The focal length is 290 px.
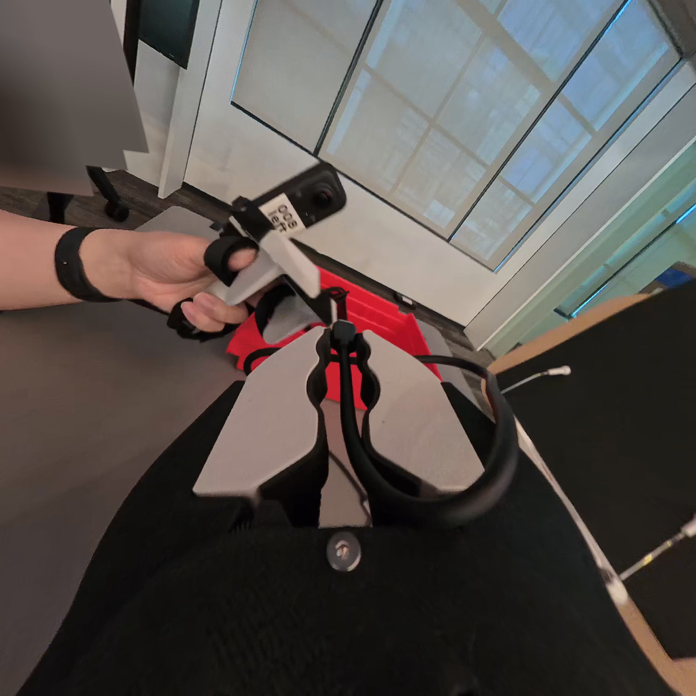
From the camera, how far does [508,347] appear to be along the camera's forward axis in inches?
136.23

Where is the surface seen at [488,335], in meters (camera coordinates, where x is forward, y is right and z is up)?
(3.359, 1.612, 0.144)

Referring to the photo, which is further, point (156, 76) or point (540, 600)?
point (156, 76)

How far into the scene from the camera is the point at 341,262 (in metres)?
3.043

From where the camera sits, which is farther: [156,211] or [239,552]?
[156,211]

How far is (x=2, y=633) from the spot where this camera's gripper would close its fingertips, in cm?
25.7

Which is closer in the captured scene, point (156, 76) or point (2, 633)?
point (2, 633)

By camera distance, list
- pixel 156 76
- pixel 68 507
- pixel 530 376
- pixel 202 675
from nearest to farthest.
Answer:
pixel 202 675 < pixel 68 507 < pixel 530 376 < pixel 156 76

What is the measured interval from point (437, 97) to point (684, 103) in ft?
6.635

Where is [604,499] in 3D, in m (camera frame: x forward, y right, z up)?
(0.277, 0.243, -0.143)

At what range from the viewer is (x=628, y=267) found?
347.5 cm

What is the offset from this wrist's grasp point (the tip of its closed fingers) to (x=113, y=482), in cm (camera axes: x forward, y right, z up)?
(9.2, -18.9, -11.6)

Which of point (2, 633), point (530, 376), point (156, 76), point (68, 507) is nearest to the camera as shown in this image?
point (2, 633)

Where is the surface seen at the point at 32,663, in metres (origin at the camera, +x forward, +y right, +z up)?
(0.163, -0.176, -0.176)

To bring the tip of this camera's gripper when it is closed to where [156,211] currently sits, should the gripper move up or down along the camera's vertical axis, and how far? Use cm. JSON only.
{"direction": "up", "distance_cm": 93.0}

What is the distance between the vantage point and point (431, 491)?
64mm

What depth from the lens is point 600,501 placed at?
278 mm

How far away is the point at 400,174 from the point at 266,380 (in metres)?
3.069

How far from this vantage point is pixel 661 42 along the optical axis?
7.411 ft

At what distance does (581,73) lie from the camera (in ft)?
7.671

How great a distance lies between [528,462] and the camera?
0.072 m

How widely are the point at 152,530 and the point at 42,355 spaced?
1.117ft

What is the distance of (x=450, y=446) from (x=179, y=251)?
0.232 m

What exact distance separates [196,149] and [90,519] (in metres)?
2.917

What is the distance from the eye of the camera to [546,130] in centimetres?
255.9

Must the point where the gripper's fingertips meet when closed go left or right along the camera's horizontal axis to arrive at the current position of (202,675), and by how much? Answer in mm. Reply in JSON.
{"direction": "left", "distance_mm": 17}

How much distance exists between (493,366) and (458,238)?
9.994 ft
